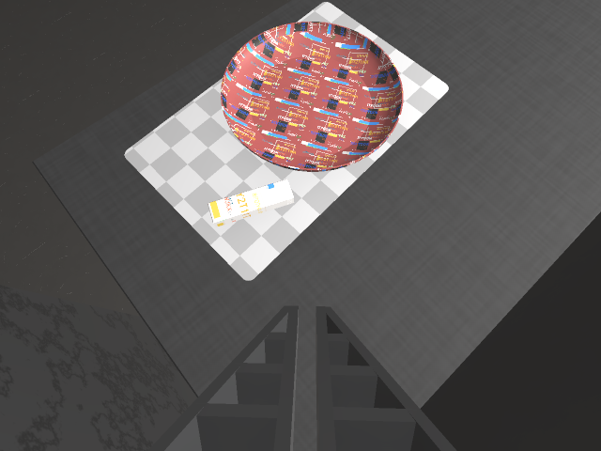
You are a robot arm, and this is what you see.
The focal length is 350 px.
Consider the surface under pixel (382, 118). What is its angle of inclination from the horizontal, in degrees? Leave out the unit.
29

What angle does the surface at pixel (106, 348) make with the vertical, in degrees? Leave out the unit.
0

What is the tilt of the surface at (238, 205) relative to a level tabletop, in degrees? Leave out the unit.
0

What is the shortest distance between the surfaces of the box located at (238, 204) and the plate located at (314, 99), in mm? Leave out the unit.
12

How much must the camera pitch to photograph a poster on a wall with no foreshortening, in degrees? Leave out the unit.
70

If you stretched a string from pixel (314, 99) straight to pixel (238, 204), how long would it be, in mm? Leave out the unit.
180

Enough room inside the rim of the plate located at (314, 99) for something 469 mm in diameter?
No

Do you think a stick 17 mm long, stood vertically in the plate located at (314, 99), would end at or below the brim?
Yes

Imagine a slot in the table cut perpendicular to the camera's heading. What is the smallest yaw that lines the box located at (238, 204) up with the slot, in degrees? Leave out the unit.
19

